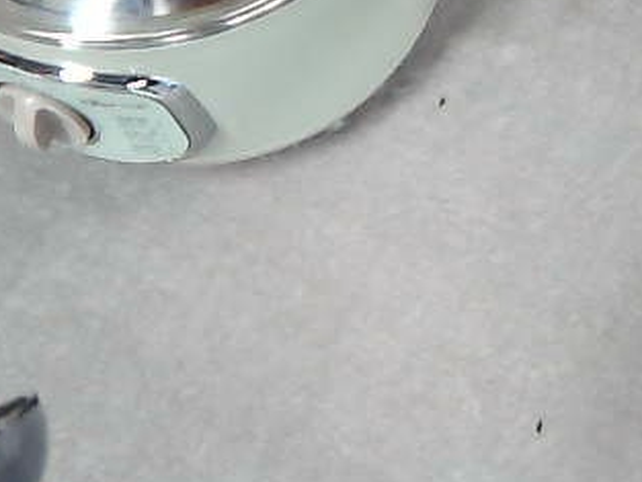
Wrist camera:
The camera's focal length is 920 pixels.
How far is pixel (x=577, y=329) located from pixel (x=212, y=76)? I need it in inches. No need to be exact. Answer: 8
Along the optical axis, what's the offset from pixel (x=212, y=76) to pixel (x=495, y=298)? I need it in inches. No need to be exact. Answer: 3
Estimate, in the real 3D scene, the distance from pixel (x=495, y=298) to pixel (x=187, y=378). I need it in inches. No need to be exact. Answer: 6
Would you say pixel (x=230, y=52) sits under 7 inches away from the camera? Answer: No
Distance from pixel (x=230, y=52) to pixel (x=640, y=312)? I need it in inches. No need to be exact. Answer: 9
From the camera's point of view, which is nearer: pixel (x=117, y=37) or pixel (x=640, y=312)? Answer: pixel (x=117, y=37)
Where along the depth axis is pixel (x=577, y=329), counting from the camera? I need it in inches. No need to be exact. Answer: 17
